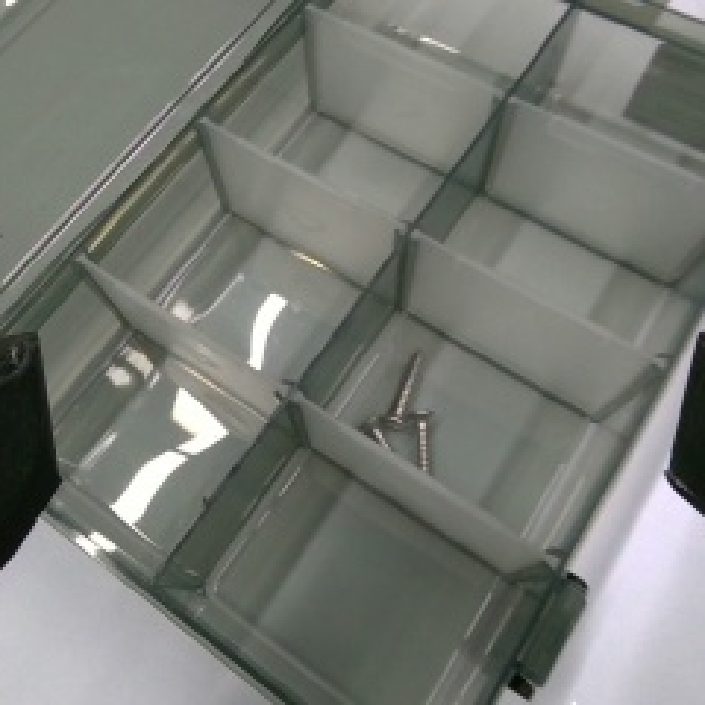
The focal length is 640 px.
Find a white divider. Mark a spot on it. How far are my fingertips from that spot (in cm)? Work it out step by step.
Where the fingertips would meet: pixel (376, 363), depth ≈ 11.2 cm
White divider: pixel (550, 345), depth ≈ 15.3 cm
Forward = object depth - fingertip depth = 15.3 - 11.2 = 4.1 cm
Right of the fingertips ≈ 4.6 cm
Down from the fingertips ≈ -0.4 cm
Total distance = sqrt(forward^2 + right^2 + down^2) = sqrt(4.1^2 + 4.6^2 + (-0.4)^2) = 6.2 cm
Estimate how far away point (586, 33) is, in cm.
18.8
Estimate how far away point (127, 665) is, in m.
0.157
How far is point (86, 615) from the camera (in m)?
0.162
